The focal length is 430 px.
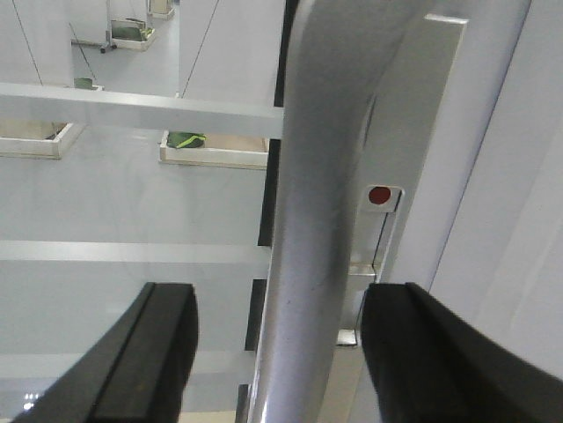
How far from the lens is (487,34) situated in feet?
0.557

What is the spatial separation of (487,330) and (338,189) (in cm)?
17.4

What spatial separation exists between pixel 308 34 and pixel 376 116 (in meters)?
0.103

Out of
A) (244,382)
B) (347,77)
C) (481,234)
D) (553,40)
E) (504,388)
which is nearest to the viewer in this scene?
(504,388)

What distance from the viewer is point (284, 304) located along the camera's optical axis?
0.446ft

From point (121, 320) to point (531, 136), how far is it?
166 millimetres

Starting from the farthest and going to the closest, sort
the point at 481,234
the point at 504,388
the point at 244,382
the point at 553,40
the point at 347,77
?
1. the point at 244,382
2. the point at 481,234
3. the point at 553,40
4. the point at 347,77
5. the point at 504,388

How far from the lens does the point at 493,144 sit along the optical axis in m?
0.176

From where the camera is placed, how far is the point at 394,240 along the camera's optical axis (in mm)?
238

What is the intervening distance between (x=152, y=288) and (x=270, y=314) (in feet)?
0.179

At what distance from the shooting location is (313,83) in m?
0.108

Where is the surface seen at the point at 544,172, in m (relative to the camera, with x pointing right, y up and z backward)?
(0.117, 0.010, -0.190)

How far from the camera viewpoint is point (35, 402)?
7.4cm

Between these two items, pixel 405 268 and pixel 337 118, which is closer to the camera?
pixel 337 118

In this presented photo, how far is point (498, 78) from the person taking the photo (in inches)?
6.97

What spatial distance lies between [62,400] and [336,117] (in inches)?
3.25

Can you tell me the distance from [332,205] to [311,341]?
48 millimetres

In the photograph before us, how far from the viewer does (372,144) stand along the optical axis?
20.4 centimetres

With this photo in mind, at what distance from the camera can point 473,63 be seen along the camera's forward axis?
19.0 cm

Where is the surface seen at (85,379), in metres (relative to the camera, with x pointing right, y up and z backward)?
(-0.033, -0.032, -0.077)

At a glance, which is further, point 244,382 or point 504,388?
point 244,382

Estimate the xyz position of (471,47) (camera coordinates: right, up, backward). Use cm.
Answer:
(8.1, 6.2, -18.3)

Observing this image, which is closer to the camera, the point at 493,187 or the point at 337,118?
the point at 337,118
